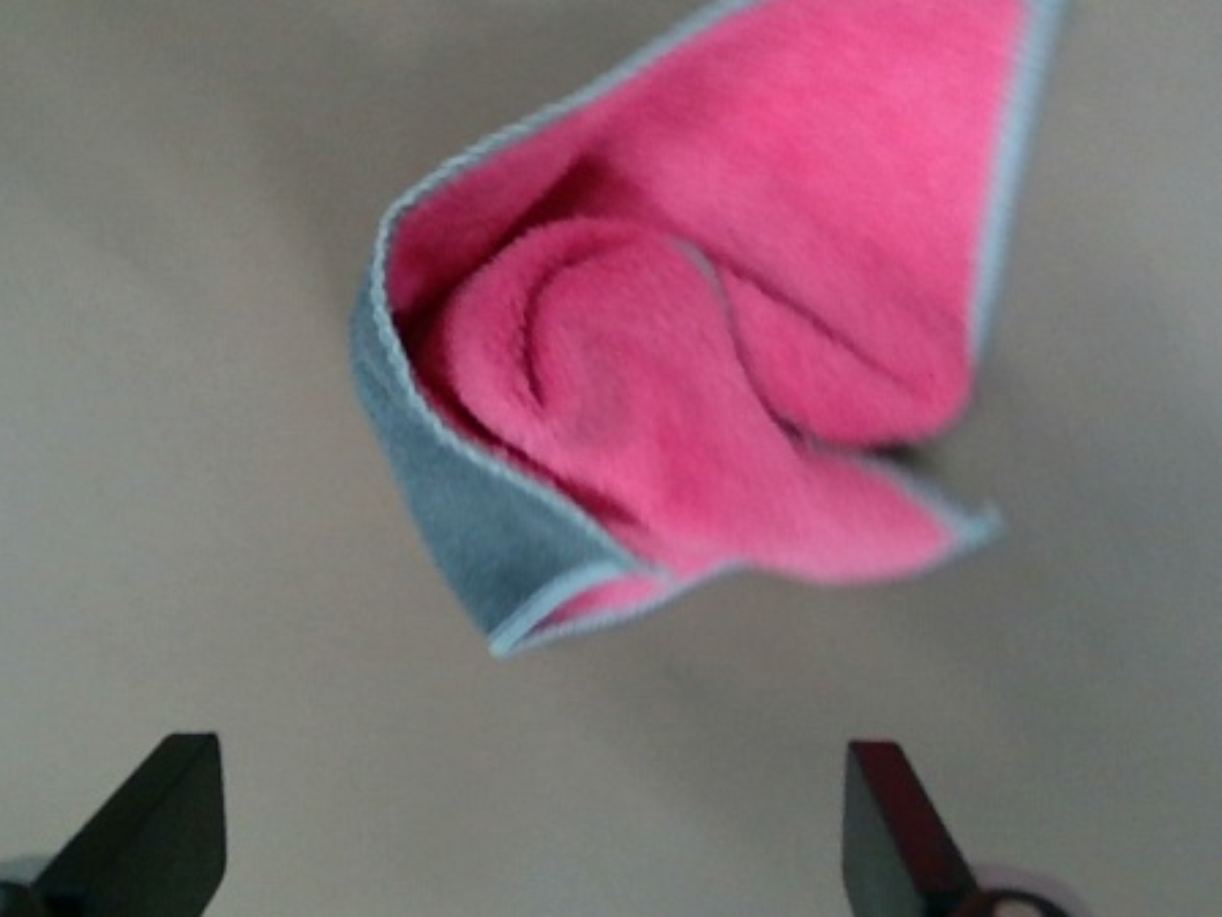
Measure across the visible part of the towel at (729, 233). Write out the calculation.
Real size ≈ 12.1 cm
Edge pixels: (687, 20), (799, 580)
Apparent size = √((799 - 687)² + (580 - 20)²) = 571 px
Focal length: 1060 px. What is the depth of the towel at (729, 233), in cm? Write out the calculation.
Distance = focal length · real size / apparent size = 1060 · 12.1 / 571 = 22.5 cm
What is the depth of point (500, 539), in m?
0.24
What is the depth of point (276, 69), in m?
0.24
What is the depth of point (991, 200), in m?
0.22
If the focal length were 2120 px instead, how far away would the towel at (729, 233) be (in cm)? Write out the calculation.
Distance = focal length · real size / apparent size = 2120 · 12.1 / 571 = 44.9 cm
